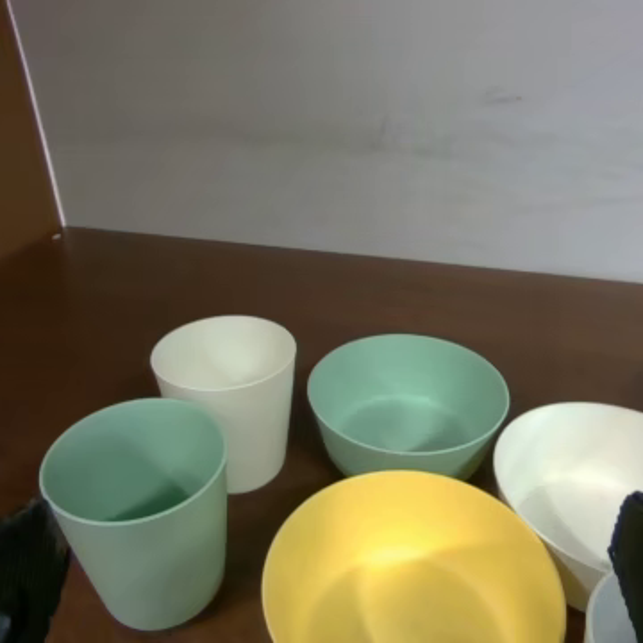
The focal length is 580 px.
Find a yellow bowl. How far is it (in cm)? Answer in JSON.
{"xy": [408, 563], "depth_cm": 28.7}
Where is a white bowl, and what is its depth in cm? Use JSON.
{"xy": [583, 452], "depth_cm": 34.1}
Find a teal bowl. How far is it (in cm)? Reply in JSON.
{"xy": [408, 395], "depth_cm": 40.9}
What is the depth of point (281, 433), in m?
0.337
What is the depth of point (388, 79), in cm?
56.0
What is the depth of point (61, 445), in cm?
24.9
